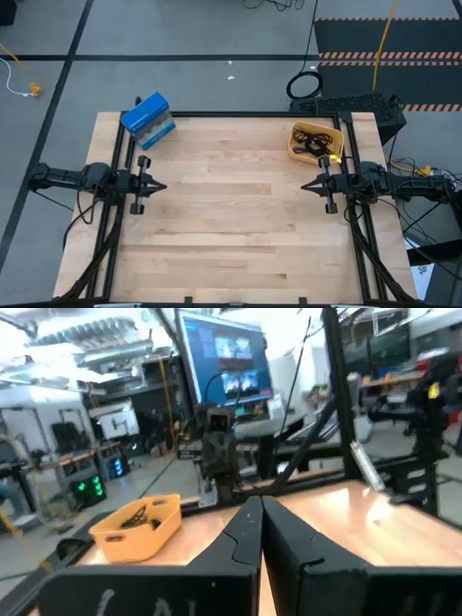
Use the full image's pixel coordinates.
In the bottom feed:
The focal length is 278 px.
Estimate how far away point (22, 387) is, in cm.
469.8
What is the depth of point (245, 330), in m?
1.422
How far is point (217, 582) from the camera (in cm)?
3.4
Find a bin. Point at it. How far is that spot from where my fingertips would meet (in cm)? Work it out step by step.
Where the fingertips would meet: pixel (258, 512), depth ≈ 11.0 cm
Bin: pixel (139, 528), depth ≈ 53.9 cm
Forward = object depth - fingertip depth = 53.9 - 11.0 = 42.9 cm
Right of the fingertips ≈ -19.2 cm
Down from the fingertips ≈ 10.6 cm
Total distance = √(forward² + right² + down²) = √(42.9² + (-19.2)² + 10.6²) = 48.2 cm
